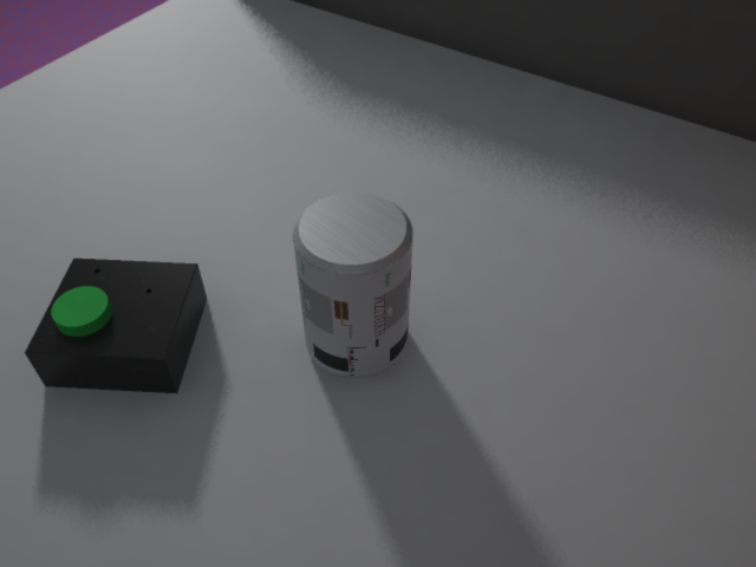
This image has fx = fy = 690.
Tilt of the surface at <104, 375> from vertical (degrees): 0 degrees
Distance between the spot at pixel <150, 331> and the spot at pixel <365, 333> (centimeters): 14.4 cm
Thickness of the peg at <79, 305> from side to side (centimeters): 3.6 cm
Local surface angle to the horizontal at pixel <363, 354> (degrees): 90 degrees
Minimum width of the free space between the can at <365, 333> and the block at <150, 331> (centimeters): 8.1 cm
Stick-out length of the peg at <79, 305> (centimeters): 1.0 cm
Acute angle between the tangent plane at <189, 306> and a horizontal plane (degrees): 89 degrees
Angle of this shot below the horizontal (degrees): 47 degrees
